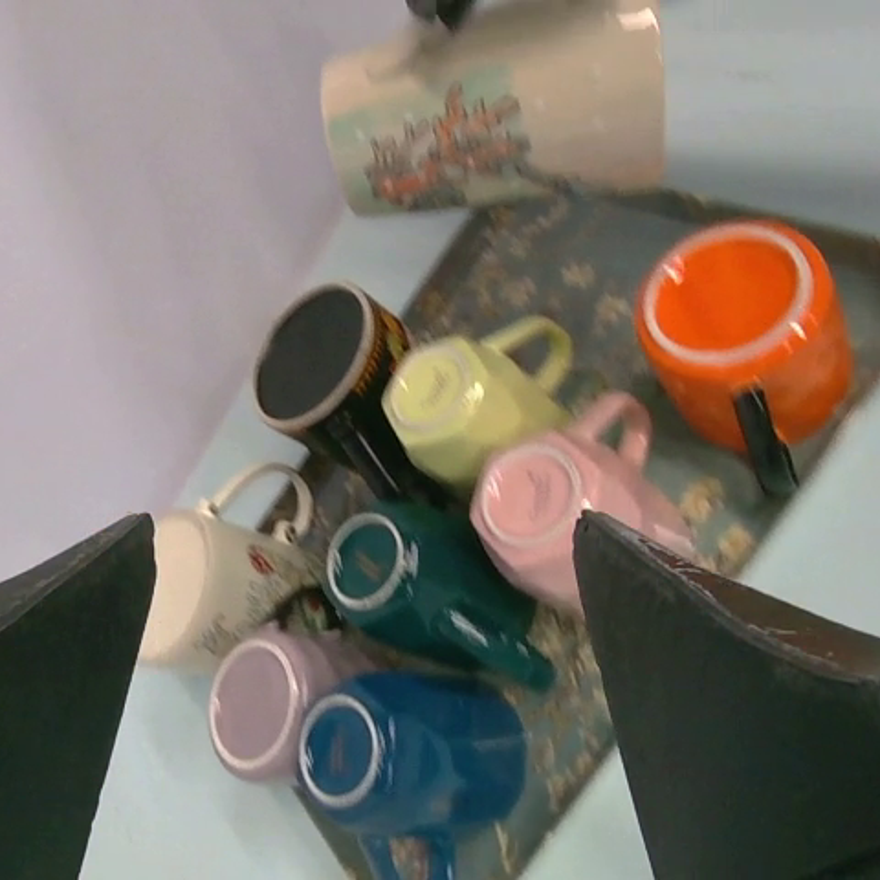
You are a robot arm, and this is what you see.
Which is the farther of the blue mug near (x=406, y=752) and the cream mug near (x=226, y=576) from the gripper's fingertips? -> the cream mug
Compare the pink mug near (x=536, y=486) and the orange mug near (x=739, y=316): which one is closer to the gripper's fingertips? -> the pink mug
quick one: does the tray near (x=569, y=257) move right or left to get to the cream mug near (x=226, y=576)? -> left
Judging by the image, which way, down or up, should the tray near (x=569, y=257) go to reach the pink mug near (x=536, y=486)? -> down
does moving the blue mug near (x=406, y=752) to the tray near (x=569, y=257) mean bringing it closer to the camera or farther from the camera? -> farther
